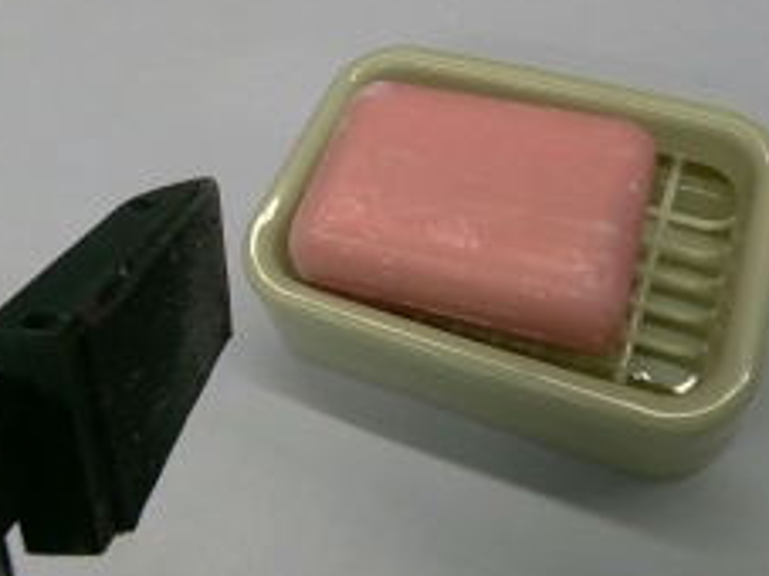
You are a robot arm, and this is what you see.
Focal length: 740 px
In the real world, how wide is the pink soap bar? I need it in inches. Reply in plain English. 2.1 inches wide.
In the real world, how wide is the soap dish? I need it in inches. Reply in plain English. 4.7 inches wide.
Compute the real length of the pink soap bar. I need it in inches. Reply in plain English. Around 2.9 inches long.
